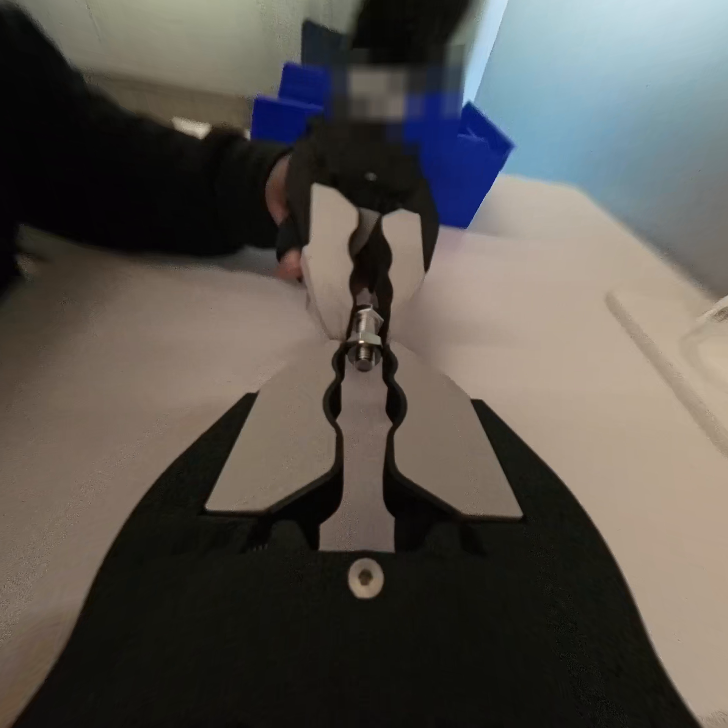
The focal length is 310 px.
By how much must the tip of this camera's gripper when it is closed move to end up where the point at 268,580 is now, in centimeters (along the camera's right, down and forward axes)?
(-1.4, 4.5, -9.5)

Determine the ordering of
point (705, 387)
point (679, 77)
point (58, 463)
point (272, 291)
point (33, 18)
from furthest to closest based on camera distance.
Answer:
point (33, 18) > point (679, 77) > point (705, 387) > point (272, 291) > point (58, 463)

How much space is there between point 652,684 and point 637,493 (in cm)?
23.1

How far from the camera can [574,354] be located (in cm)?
29.3

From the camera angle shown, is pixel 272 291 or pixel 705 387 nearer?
pixel 272 291

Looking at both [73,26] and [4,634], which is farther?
[73,26]

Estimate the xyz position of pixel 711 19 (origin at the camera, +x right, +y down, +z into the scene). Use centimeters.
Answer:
(49.5, -49.1, 43.5)

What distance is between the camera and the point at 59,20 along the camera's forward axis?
33.68 inches

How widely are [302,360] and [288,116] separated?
1.052ft

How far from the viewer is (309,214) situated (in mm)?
162

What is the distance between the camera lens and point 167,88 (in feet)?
3.260

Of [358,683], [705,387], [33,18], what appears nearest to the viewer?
[358,683]

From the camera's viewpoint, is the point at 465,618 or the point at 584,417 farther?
the point at 584,417

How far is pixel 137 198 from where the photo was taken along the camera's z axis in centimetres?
24.6

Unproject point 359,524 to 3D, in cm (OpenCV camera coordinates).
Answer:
(-0.3, 8.8, 16.7)

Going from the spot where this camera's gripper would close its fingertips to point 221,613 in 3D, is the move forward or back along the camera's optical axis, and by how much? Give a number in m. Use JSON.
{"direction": "back", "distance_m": 0.099}

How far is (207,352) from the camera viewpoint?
8.58 inches

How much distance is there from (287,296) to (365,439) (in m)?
0.148

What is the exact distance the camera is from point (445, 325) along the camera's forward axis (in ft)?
0.934

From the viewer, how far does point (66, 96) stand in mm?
223

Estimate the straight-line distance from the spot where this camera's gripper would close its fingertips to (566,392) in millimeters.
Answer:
211

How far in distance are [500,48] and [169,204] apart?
1.192 meters

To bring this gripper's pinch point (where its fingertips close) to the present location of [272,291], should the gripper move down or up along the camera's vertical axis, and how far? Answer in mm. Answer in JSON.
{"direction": "up", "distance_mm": 54}

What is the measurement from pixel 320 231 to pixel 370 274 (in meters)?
0.051

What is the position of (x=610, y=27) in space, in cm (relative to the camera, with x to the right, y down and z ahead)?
(47.1, -64.4, 58.4)

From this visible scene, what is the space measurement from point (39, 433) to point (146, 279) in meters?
0.138

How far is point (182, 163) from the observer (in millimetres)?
242
